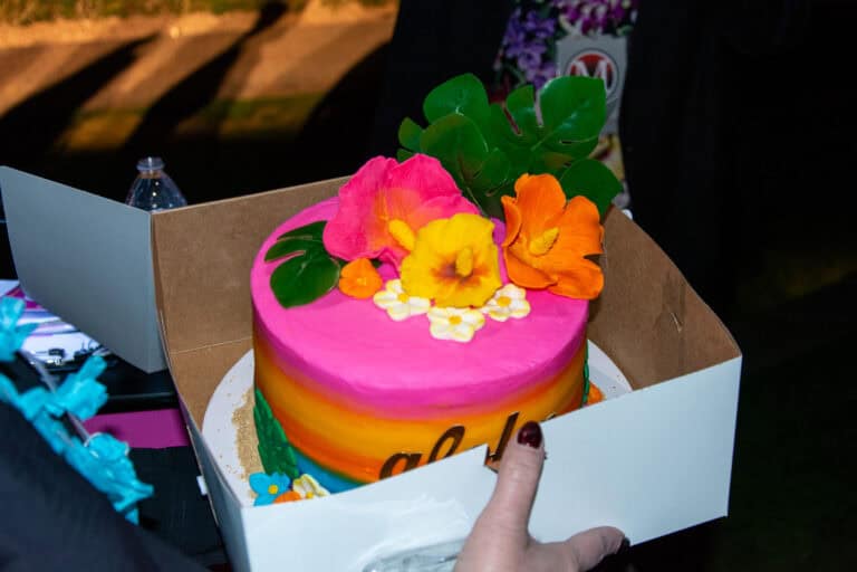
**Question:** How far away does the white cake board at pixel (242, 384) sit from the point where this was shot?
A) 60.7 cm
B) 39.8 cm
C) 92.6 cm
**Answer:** C

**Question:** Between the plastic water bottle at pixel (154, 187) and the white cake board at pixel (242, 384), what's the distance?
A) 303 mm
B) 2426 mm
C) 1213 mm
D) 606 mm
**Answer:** A

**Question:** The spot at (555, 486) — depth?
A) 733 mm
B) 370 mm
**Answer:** A

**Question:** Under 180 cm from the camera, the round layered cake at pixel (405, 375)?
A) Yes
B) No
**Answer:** A

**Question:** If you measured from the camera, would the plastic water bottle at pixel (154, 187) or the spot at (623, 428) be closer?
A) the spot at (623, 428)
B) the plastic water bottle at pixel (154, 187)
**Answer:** A

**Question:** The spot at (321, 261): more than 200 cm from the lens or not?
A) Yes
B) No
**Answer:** B

